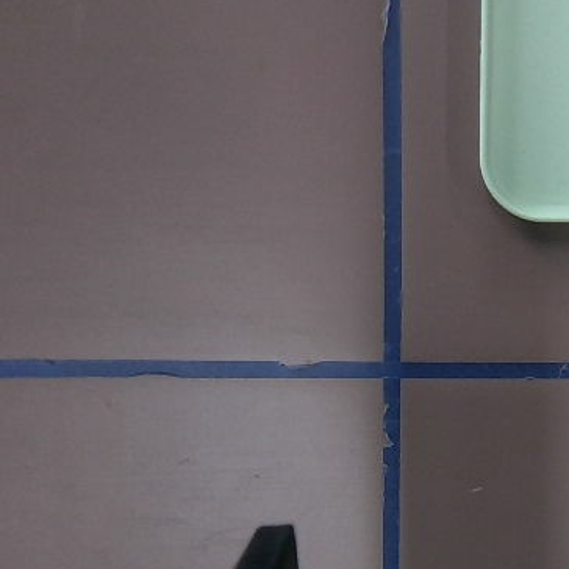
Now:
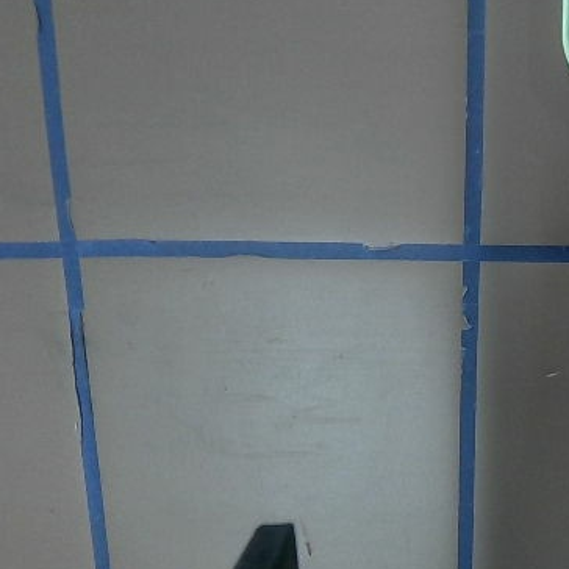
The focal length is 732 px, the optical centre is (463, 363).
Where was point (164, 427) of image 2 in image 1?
[66, 553]
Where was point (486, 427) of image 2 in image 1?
[410, 543]
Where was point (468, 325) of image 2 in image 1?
[389, 442]
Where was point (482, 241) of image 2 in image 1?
[402, 358]
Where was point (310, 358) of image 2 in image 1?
[224, 479]
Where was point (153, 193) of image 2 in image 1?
[52, 312]
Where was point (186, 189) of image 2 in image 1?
[89, 308]
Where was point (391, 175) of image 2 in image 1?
[307, 294]
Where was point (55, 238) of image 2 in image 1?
out of view
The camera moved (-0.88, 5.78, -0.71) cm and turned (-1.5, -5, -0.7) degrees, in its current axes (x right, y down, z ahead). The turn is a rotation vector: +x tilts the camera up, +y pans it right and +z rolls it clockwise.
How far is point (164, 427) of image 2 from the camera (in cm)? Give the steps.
Same point in image 1: (66, 553)
Lens distortion: small
With the camera's turn undone = (66, 553) rotated by (1.5, 5, 0.7) degrees = (145, 521)
Disparity in y = 521 − 427 = 94 px
Pixels from centre = 521 − 363 = 158 px
Depth = (focal length × move down − pixels from centre × move ahead) ÷ disparity = (732 × 5.78 − 158 × (-0.71)) ÷ 94 = (4230.96 − (-112.18)) ÷ 94 = 4343.14 ÷ 94 = 46.2 cm
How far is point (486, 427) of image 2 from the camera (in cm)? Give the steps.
Same point in image 1: (410, 543)
Lens distortion: small
With the camera's turn undone = (410, 543) rotated by (1.5, 5, 0.7) degrees = (472, 522)
Disparity in y = 522 − 427 = 95 px
Pixels from centre = 522 − 363 = 159 px
Depth = (focal length × move down − pixels from centre × move ahead) ÷ disparity = (732 × 5.78 − 159 × (-0.71)) ÷ 95 = (4230.96 − (-112.89)) ÷ 95 = 4343.85 ÷ 95 = 45.7 cm
